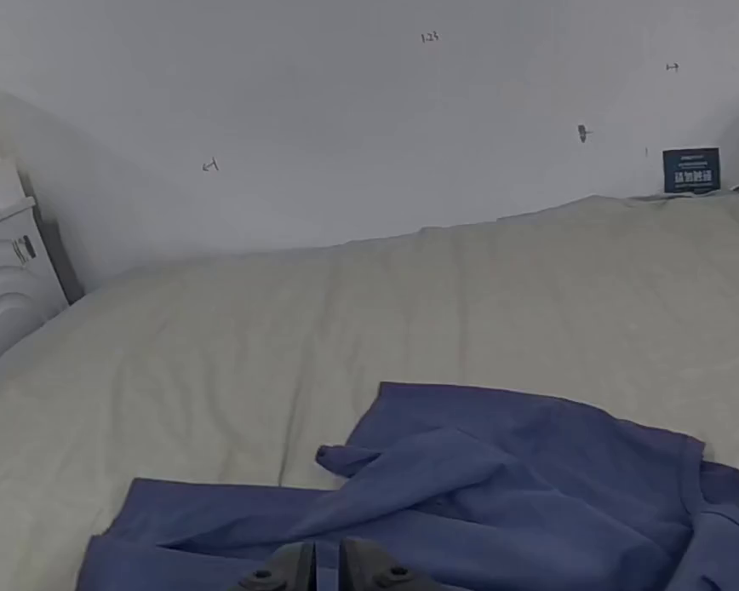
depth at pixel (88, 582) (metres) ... 0.350
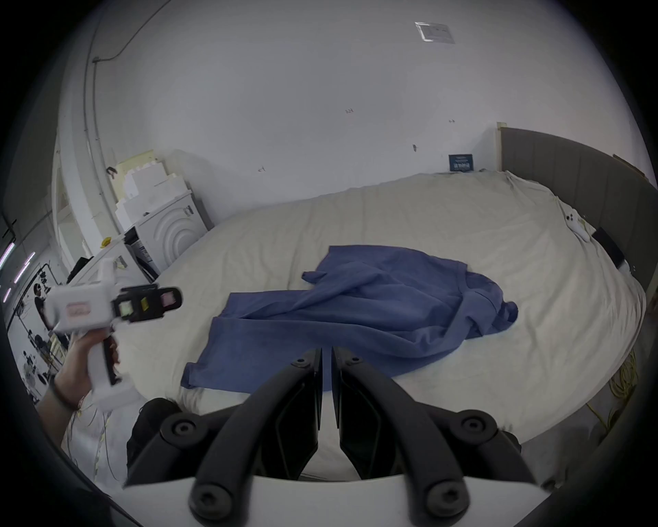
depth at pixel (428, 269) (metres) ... 0.384
